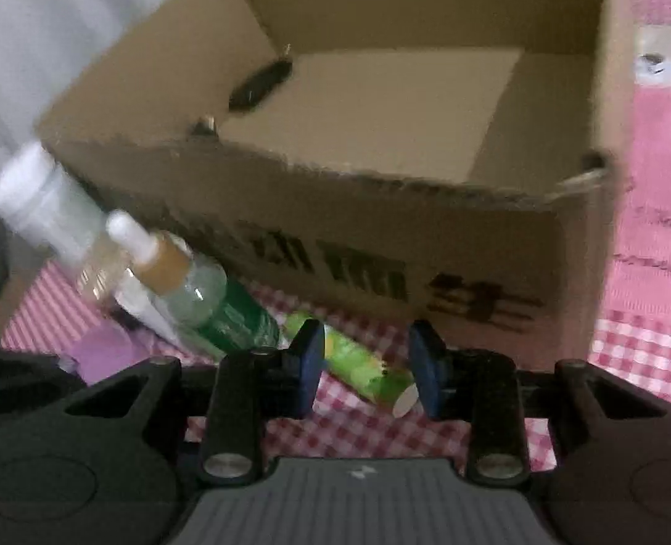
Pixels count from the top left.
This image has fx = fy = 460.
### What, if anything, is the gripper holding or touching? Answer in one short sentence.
The gripper does not appear to be holding anything.

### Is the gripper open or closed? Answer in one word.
Open

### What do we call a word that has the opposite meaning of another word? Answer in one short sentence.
A word with the opposite meaning is called an antonym.

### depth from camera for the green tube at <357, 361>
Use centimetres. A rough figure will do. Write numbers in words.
Seventeen centimetres.

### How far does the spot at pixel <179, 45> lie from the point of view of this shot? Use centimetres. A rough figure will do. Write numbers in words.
Twenty-seven centimetres.

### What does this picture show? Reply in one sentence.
A black robotic gripper reaches toward a small green cylinder on a checkered cloth, next to a cardboard box and some bottles.

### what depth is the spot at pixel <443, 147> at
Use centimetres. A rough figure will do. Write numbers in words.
Twenty-three centimetres.

